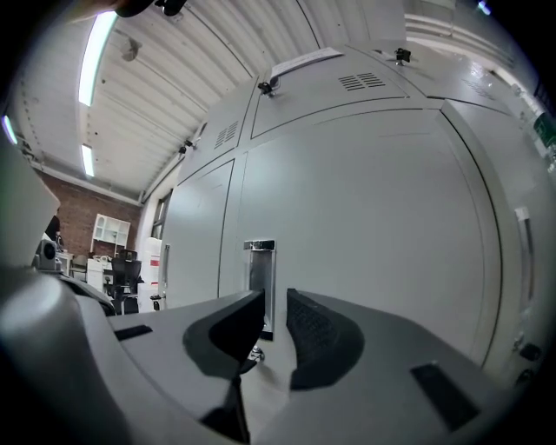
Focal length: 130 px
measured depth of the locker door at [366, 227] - 94 millimetres.
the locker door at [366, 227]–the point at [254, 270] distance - 114 millimetres.
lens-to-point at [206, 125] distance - 366 millimetres.
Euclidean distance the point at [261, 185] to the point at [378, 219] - 131 millimetres.
